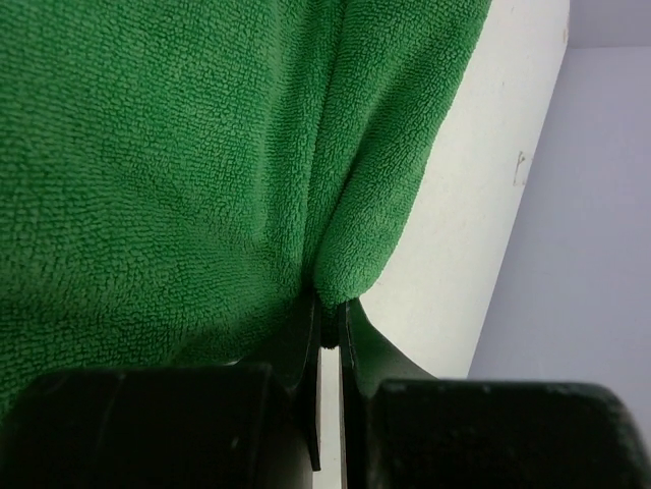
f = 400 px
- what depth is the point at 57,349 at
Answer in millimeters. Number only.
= 78
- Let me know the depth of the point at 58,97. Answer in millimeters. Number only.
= 76
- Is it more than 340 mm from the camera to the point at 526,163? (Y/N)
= Y
